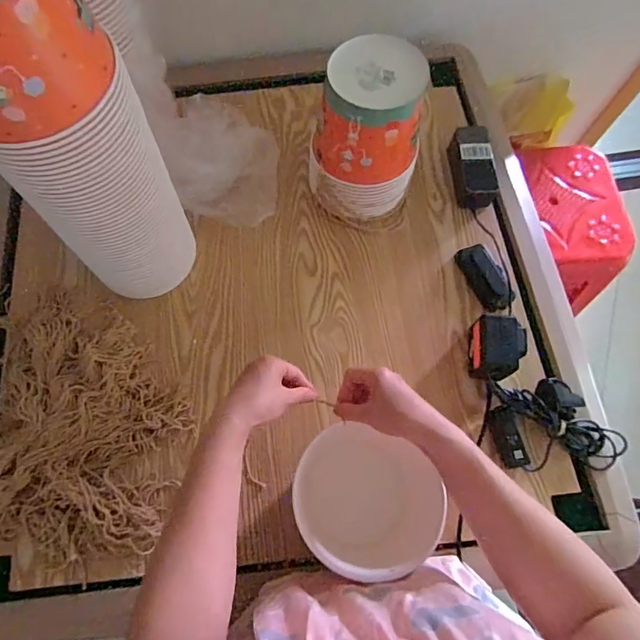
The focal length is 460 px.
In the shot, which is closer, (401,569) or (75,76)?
(75,76)

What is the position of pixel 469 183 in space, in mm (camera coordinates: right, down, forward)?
(242, -225, 776)

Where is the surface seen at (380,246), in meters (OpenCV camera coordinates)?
(0.095, -0.119, 0.754)

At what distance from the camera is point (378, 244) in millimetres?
756

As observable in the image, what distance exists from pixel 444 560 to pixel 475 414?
192mm

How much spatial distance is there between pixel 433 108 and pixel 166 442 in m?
0.73

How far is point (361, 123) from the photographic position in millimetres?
597

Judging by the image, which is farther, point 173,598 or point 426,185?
point 426,185

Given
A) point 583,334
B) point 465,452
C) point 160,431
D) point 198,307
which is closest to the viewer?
point 465,452

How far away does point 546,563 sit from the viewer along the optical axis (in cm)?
41.5

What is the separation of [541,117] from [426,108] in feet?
1.61

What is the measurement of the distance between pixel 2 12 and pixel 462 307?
63.7 centimetres

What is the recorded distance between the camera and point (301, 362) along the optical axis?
0.69 m

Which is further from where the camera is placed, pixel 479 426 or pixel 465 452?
pixel 479 426

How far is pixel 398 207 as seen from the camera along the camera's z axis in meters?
0.77

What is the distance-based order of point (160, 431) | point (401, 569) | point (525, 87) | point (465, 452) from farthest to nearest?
1. point (525, 87)
2. point (160, 431)
3. point (401, 569)
4. point (465, 452)

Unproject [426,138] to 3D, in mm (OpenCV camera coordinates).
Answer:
(184, -321, 828)

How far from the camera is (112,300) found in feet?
2.29

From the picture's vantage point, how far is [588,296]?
105.4 centimetres

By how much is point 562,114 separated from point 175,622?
128.0 cm

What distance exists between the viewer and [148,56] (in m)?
0.61

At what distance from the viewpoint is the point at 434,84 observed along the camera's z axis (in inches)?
35.56

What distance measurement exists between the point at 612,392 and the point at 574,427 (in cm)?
115.2
